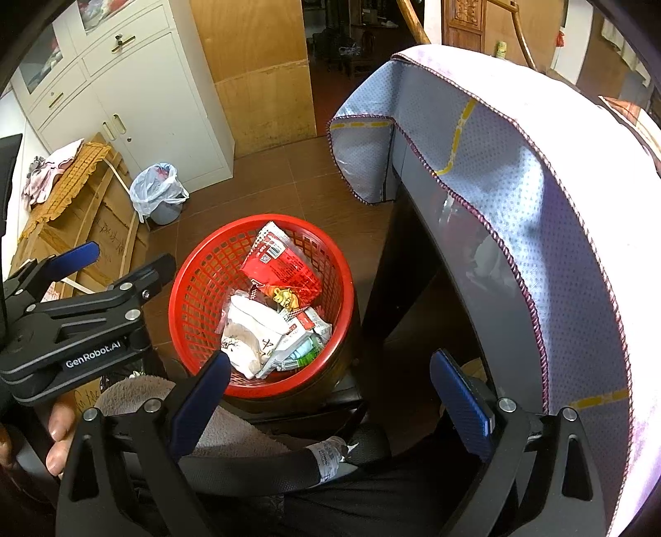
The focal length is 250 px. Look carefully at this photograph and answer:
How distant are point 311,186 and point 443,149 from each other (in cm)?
108.0

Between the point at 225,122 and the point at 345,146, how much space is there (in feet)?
4.47

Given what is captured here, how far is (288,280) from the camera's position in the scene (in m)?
0.31

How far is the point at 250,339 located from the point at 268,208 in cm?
88.2

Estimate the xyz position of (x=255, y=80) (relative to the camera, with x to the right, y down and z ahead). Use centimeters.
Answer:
(-41.8, -109.5, 101.0)

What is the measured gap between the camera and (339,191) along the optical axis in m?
1.10

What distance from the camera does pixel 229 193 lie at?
112.3 centimetres

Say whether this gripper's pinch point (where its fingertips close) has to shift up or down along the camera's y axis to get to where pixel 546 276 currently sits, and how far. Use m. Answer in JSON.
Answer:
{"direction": "up", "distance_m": 0.039}

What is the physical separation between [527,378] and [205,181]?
1.40 meters

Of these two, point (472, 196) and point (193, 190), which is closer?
point (472, 196)

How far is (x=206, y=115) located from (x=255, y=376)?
3.564ft

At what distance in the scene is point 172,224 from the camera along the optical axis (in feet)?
3.44

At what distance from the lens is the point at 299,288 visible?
31.5 centimetres

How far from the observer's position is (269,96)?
3.701 ft

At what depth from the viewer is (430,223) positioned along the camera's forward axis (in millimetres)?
178

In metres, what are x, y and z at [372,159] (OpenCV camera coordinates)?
(0.036, -0.111, 0.209)

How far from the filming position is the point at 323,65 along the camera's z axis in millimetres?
2202

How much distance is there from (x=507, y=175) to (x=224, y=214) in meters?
1.17

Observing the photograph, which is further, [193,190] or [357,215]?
[193,190]

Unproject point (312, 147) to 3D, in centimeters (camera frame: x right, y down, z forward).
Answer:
(-11.2, -76.4, 129.3)

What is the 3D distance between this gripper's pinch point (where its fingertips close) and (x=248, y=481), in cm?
13.2

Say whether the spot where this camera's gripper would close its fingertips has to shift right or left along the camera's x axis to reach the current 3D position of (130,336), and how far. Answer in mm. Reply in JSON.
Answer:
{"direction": "left", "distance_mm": 89}

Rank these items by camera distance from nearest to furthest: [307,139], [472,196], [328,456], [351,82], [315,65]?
1. [472,196]
2. [328,456]
3. [307,139]
4. [351,82]
5. [315,65]

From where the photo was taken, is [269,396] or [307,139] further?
[307,139]

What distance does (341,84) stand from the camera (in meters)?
1.91

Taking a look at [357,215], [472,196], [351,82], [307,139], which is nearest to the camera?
[472,196]

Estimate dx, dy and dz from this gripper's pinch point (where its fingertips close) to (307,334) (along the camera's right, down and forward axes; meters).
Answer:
(-0.031, 0.027, 0.180)
